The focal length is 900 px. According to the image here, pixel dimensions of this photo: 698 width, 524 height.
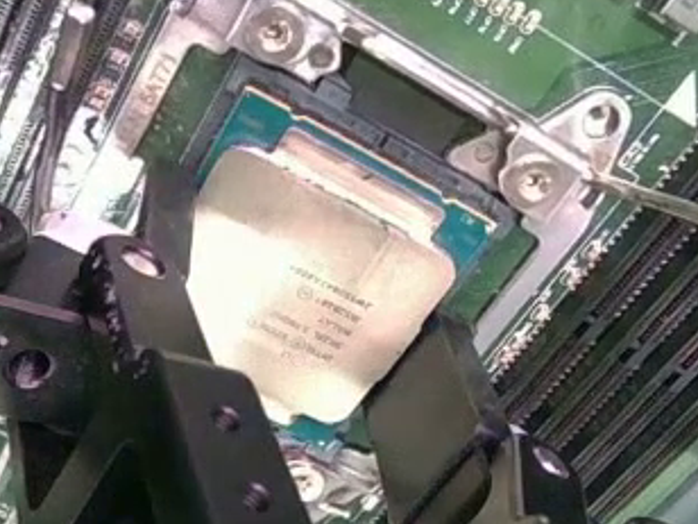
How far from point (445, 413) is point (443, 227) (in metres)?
0.030

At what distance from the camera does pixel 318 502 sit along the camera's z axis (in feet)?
0.577

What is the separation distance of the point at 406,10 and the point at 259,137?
0.095ft

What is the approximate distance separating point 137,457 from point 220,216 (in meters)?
0.060

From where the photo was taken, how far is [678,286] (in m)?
0.160

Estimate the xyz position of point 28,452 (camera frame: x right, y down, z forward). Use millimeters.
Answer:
(-39, 23, 105)

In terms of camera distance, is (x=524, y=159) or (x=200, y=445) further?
(x=524, y=159)

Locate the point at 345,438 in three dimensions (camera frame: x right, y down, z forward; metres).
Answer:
(-0.001, 0.034, 0.171)

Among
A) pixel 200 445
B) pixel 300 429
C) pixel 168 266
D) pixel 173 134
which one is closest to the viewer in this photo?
pixel 200 445

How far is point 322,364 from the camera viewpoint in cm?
15.7

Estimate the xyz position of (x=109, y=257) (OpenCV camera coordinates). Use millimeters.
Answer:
(-30, -1, 112)

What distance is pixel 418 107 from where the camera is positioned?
145mm

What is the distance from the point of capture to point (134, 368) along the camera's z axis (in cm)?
9.4

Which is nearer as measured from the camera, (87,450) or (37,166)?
(87,450)

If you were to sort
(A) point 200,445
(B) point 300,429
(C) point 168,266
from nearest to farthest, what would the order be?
(A) point 200,445, (C) point 168,266, (B) point 300,429

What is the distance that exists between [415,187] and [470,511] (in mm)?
51

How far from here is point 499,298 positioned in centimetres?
16.1

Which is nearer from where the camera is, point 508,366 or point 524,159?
point 524,159

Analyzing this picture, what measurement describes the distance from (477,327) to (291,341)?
0.110 feet

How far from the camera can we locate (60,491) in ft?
0.326

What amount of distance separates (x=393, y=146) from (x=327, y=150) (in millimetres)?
11

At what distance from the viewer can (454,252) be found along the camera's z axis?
152mm

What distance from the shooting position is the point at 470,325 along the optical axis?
161 millimetres
